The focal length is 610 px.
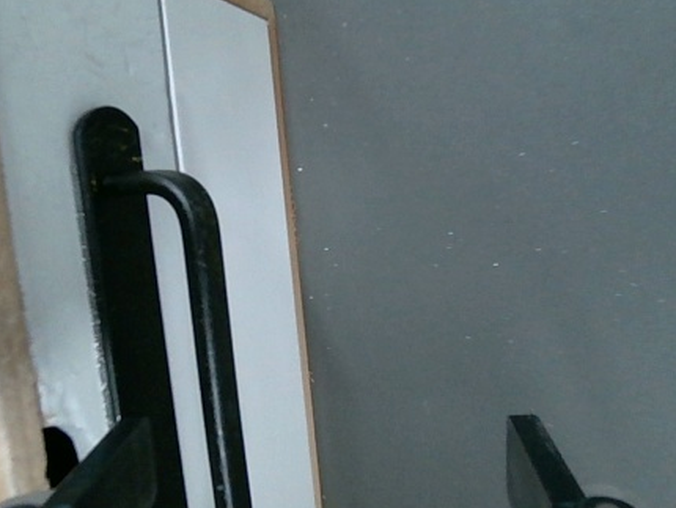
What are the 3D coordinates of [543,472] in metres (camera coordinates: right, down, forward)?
(0.041, 0.043, 0.121)

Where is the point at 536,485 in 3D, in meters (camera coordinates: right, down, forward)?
(0.040, 0.046, 0.122)

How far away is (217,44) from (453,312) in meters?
0.185

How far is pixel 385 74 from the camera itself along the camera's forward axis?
324mm

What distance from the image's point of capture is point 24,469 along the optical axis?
163 millimetres

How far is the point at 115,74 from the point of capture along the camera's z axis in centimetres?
20.2

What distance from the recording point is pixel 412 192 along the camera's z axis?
13.08 inches

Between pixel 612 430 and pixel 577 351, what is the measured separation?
0.047 metres

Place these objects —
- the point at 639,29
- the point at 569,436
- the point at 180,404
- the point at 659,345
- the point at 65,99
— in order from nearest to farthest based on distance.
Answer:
the point at 65,99 < the point at 180,404 < the point at 639,29 < the point at 659,345 < the point at 569,436

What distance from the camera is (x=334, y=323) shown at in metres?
0.361

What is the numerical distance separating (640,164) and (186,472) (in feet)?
0.822

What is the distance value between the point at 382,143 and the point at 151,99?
5.65 inches

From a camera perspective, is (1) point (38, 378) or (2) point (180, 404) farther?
(2) point (180, 404)

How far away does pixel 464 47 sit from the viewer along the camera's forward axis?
1.015 feet

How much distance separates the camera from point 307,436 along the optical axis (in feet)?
1.200

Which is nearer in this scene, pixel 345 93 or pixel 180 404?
pixel 180 404

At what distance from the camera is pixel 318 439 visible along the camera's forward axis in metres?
0.379

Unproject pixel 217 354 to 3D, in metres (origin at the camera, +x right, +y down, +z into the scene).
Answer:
(-0.037, 0.031, 0.194)

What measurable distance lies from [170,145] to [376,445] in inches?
8.81

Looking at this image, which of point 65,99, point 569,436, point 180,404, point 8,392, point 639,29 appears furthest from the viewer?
point 569,436

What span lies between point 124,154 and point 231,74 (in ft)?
0.327

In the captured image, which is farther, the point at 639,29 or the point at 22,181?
the point at 639,29

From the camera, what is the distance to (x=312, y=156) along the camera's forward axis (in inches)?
13.59
